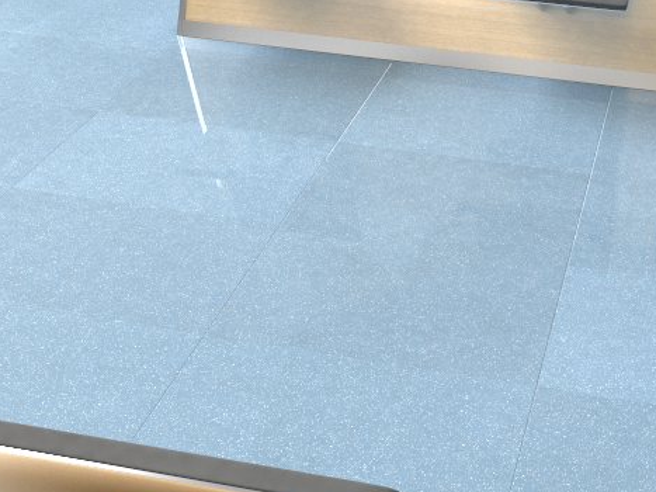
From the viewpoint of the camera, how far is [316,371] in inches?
106

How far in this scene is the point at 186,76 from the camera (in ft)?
13.2

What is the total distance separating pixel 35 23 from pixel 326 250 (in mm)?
1848

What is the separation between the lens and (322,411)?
258 cm

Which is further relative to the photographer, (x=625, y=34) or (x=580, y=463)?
(x=625, y=34)

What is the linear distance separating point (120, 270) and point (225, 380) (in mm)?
516

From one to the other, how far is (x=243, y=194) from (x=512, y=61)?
45.4 inches

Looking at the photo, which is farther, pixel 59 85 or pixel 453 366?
pixel 59 85

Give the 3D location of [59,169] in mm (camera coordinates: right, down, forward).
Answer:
(-724, -212, 3498)

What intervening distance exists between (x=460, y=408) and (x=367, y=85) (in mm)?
1633

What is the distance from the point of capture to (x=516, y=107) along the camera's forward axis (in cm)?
381

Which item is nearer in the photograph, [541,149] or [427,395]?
[427,395]

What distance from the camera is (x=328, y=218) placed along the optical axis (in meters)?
3.24

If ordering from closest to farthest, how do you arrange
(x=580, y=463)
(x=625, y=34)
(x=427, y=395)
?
(x=580, y=463)
(x=427, y=395)
(x=625, y=34)

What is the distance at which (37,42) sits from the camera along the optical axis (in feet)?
14.0

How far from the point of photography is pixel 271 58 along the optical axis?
13.6 feet

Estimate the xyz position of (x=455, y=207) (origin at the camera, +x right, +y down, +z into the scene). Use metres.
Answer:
(0.34, -0.10, 3.28)

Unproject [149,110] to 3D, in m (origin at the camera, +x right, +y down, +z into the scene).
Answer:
(-0.53, -0.41, 3.82)

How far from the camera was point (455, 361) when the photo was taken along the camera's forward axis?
2.70m

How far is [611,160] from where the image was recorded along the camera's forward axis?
3492 mm

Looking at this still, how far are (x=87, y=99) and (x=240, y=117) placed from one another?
49 centimetres

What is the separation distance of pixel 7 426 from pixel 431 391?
5.10ft

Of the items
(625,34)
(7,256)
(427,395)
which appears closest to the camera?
(427,395)
